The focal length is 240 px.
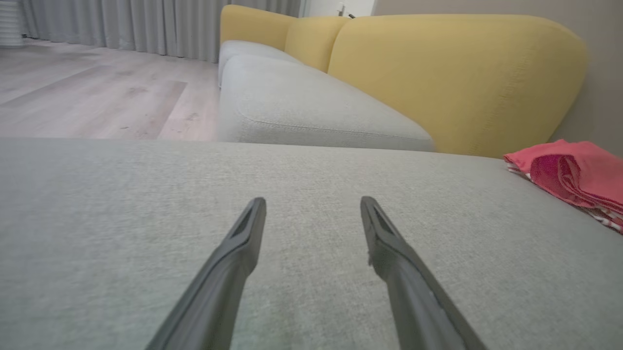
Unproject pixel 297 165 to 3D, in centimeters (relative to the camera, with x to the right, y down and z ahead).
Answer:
(-1.4, -2.0, 23.4)

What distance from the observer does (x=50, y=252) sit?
0.10m

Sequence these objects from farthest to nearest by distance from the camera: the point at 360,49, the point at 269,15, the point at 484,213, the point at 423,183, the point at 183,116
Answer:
the point at 269,15, the point at 183,116, the point at 360,49, the point at 423,183, the point at 484,213

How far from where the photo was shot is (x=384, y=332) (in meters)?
0.10

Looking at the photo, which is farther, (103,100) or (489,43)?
(103,100)

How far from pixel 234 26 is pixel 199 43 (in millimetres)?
800

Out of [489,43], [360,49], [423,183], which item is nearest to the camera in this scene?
[423,183]

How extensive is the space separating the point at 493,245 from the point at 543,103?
0.64 meters

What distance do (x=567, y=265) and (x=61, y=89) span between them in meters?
2.01

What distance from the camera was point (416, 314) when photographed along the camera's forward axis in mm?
58

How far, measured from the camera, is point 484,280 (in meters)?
0.14

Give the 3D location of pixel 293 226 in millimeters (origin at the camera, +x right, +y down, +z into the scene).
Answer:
(-11, 26, 150)

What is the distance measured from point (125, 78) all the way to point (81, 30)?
162.7 centimetres

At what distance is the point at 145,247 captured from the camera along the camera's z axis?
0.12 m

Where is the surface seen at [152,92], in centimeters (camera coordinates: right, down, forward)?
(-101.9, -59.7, 148.7)

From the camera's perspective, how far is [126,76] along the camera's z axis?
1.68m

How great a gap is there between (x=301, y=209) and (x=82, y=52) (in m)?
3.17

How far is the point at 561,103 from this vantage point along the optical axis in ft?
1.91

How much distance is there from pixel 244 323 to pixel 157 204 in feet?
0.31

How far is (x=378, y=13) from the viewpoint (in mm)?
1452

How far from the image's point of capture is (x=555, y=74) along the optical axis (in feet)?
1.73

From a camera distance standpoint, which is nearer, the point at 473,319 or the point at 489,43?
the point at 473,319

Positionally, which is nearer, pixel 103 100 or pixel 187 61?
pixel 103 100
